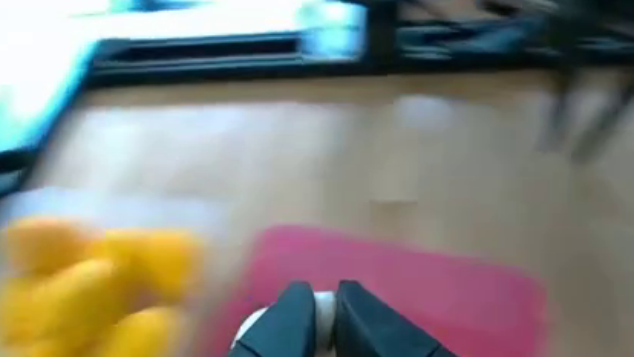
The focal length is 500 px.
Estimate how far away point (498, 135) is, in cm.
46.2
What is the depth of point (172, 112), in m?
0.55
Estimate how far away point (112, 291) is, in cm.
34.1
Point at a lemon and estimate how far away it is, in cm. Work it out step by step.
Location: (140, 342)
Edges: (97, 352), (174, 341)
Span in the image = √((174 - 97)² + (352 - 341)²) = 78 px
True span ≈ 5.1 cm
Distance from the camera = focal length · true span / span in the image = 500 · 5.1 / 78 = 32.7 cm
